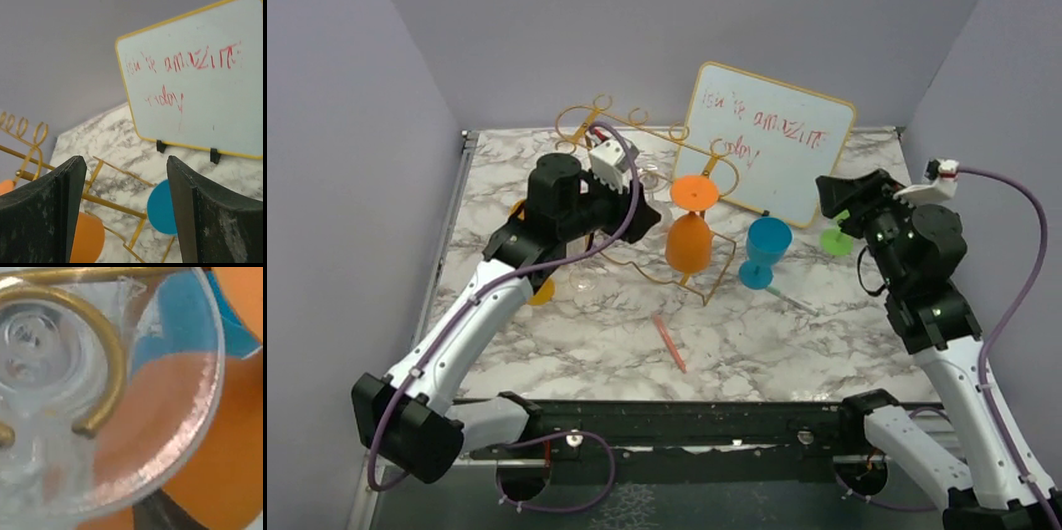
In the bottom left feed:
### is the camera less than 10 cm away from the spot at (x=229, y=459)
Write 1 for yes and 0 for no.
0

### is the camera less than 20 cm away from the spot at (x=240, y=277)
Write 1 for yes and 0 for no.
1

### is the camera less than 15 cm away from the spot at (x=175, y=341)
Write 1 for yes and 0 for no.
1

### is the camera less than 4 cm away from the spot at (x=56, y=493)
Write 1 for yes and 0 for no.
0

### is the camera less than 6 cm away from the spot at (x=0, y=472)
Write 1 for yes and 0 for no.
0

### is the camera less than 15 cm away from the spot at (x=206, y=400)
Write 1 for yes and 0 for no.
1

